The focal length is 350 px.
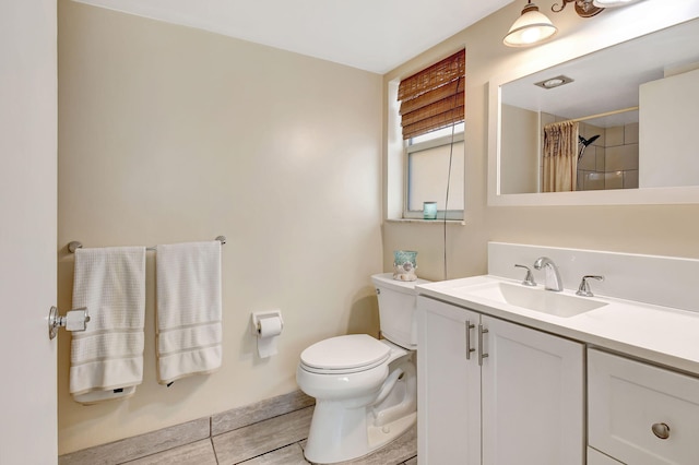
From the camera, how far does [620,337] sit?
859mm

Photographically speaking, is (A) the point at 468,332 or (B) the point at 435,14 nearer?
(A) the point at 468,332

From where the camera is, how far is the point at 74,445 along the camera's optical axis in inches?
61.4

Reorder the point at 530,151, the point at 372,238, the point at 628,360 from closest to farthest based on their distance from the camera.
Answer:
the point at 628,360 < the point at 530,151 < the point at 372,238

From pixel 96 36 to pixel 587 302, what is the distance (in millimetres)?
2321

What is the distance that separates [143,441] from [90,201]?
3.86ft

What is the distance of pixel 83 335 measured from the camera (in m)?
1.49

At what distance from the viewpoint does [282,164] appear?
202 centimetres

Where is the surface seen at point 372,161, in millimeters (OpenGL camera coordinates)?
(160, 487, -2359)

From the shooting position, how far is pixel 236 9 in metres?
1.63

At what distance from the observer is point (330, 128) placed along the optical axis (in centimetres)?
217

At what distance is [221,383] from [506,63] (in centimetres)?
215

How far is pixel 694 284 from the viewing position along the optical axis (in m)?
1.07

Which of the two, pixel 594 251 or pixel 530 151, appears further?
pixel 530 151

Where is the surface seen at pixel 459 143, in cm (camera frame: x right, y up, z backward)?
(65, 52, -204)

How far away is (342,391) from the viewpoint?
5.19 feet

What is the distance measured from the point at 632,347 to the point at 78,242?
2029 millimetres

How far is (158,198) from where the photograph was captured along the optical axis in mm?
1708

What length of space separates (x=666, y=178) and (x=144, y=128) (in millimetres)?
2121

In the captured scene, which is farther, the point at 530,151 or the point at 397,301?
the point at 397,301

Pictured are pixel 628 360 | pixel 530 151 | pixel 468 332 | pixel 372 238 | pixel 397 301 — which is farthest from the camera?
pixel 372 238

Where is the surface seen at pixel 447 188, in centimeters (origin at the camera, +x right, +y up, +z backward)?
(60, 27, -213)

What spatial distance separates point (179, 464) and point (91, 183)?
136cm
